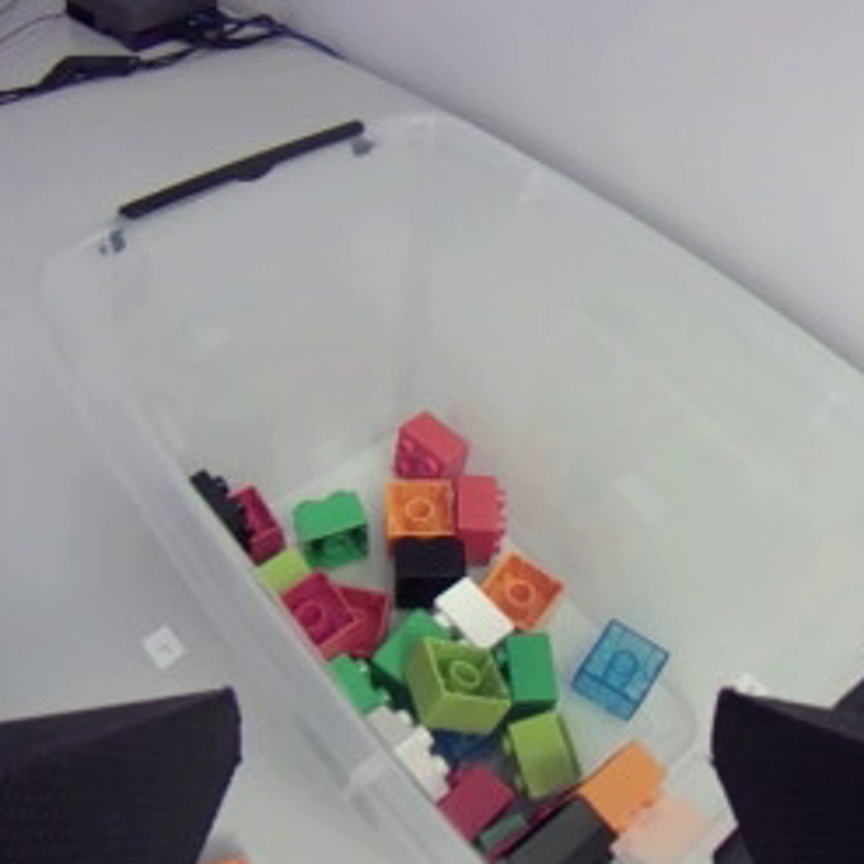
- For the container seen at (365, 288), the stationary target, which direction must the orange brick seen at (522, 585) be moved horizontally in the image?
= left
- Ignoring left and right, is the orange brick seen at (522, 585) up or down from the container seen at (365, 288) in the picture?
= down
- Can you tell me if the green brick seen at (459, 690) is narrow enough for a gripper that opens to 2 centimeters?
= No
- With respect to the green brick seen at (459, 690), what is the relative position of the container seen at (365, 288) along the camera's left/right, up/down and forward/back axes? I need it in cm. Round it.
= left: 4, up: 17, forward: 4
